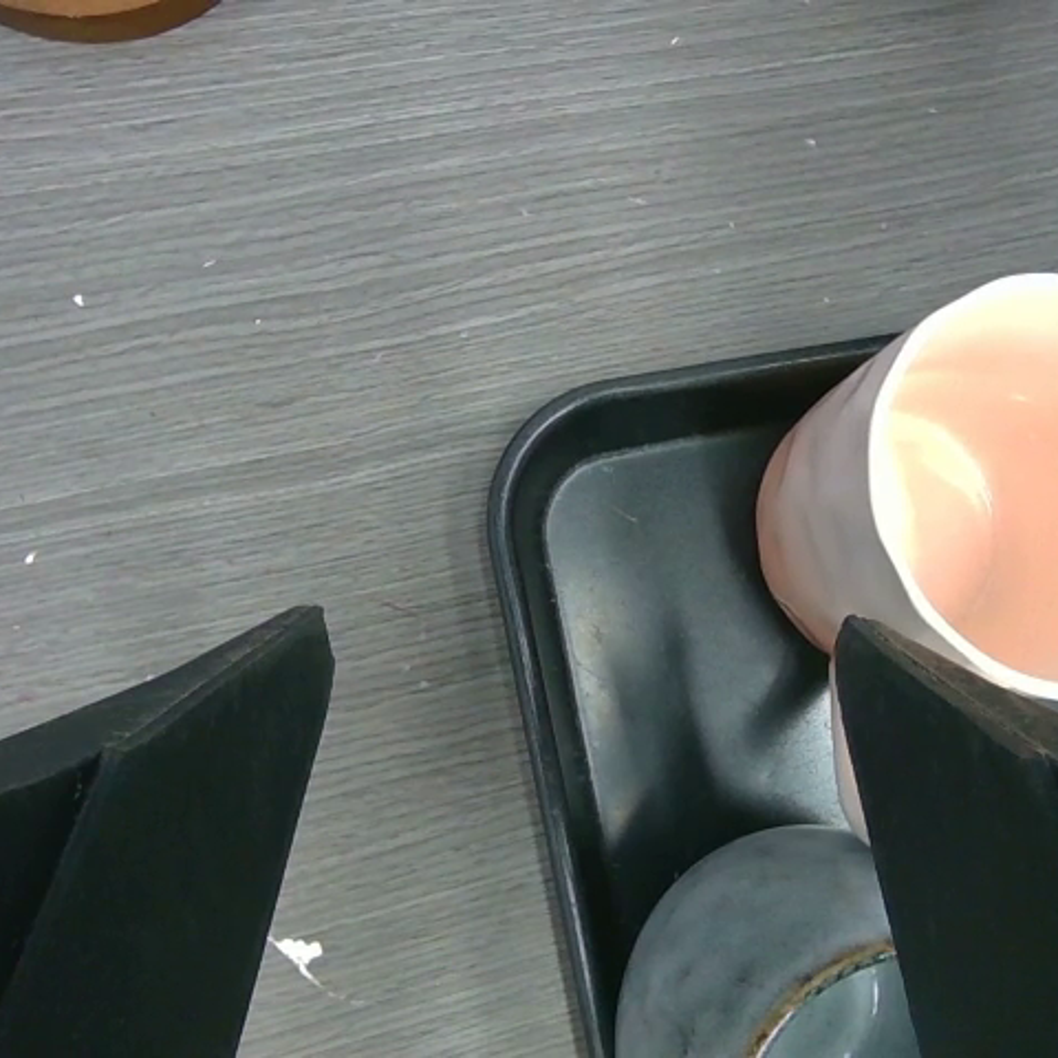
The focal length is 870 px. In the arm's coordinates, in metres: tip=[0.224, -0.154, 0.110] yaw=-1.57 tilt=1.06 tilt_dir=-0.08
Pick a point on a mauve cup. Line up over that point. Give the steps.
Mauve cup: pixel (1026, 490)
Going straight down, the gripper lands at: (542, 647)
Error right in the image ≈ 0.133 m
Error up in the image ≈ 0.044 m
Image right, in the arm's axes = (cos(yaw), sin(yaw)) = (cos(-1.57), sin(-1.57)) = (0.001, -1.000)
Image up, in the arm's axes = (-sin(yaw), cos(yaw)) = (1.000, 0.001)
Move = error right × image right + error up × image up = 0.133 × (0.001, -1.000) + 0.044 × (1.000, 0.001) = (0.044, -0.133) m
New position = tip + move = (0.224, -0.154) + (0.044, -0.133) = (0.268, -0.287) m
Length of the move = √(0.044² + (-0.133)²) = 0.140 m
Lined up before moving (within 0.02 m)? 0.140 ≥ 0.02, so no
